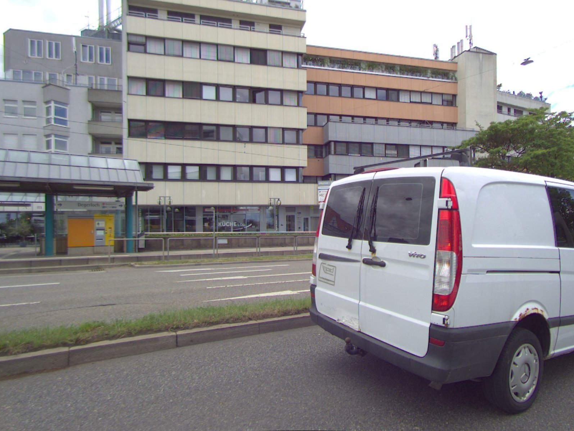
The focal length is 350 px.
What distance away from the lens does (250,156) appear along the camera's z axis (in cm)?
3564

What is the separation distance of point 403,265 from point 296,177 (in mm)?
34851

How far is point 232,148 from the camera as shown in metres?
35.3

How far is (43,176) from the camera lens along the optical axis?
1599 cm

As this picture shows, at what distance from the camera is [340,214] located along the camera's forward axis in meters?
2.97

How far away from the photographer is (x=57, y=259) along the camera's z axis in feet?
51.5

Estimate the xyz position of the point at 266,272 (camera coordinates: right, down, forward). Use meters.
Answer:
(-0.62, 1.62, 10.57)

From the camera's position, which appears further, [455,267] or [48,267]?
[48,267]

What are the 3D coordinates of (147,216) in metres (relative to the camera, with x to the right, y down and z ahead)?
(-13.78, 0.09, 35.89)

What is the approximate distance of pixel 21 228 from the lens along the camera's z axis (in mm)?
29706

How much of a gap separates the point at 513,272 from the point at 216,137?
1366 inches

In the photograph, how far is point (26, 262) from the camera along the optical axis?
15.2 m

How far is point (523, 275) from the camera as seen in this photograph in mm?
2647

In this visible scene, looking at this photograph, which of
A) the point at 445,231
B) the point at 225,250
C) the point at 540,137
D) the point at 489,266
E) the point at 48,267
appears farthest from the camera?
the point at 540,137

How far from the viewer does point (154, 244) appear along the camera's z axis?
68.1 feet

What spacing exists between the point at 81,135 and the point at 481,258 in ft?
124

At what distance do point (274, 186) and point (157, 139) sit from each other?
11.7 meters

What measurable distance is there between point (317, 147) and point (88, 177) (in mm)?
31325

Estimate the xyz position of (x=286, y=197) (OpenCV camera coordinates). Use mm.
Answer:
(9, -1834, 36289)

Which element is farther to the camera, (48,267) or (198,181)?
(198,181)

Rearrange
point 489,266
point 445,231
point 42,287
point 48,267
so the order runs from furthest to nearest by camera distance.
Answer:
1. point 48,267
2. point 42,287
3. point 489,266
4. point 445,231

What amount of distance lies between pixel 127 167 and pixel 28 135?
1873cm

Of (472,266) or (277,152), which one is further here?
(277,152)
